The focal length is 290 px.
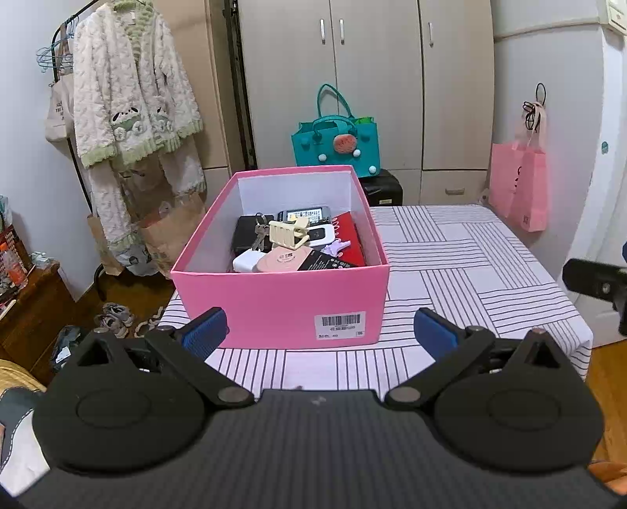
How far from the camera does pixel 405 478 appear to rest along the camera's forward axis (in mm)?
36

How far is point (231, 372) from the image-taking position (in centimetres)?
28.6

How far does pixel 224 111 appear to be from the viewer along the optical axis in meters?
1.215

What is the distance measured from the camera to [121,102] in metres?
0.756

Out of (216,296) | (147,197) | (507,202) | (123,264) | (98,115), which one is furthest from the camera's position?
(147,197)

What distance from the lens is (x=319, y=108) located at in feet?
3.539

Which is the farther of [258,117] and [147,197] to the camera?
[147,197]

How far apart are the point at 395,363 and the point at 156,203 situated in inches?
56.42

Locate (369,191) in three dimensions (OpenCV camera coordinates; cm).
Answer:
(19.1, -18.2, 104.0)

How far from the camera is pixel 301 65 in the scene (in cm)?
99.4

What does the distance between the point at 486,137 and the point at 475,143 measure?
0.220 ft

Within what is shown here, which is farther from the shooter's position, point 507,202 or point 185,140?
point 185,140

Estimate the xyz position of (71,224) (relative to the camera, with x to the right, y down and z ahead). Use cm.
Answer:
(-130.2, -8.9, 114.5)

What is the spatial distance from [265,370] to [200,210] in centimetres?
114.5

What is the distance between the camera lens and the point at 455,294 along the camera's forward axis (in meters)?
0.366

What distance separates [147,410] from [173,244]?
1.234m

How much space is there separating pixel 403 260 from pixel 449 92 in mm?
976

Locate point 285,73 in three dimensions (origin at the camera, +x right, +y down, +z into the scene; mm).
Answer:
(-123, -661, 1011)

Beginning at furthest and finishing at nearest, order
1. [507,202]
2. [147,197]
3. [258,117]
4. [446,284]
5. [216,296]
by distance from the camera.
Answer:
[147,197] > [258,117] > [507,202] > [446,284] > [216,296]

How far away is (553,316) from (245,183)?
0.547m

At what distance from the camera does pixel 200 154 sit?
129.1 centimetres

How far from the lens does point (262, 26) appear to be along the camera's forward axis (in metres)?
0.900

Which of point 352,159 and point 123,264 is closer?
point 352,159
